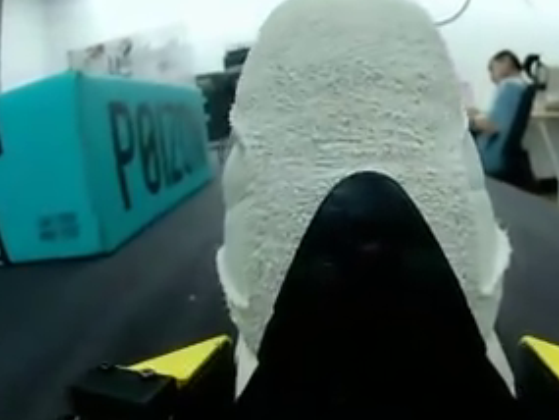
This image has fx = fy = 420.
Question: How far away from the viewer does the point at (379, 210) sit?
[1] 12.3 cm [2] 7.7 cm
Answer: [2] 7.7 cm

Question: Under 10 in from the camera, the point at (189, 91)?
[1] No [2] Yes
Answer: [1] No

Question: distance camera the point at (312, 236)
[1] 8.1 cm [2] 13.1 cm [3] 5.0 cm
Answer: [1] 8.1 cm

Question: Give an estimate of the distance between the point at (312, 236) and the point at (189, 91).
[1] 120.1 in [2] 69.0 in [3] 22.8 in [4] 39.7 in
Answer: [3] 22.8 in

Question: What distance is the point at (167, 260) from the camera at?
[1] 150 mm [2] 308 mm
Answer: [2] 308 mm

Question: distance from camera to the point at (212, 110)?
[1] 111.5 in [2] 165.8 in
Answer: [1] 111.5 in

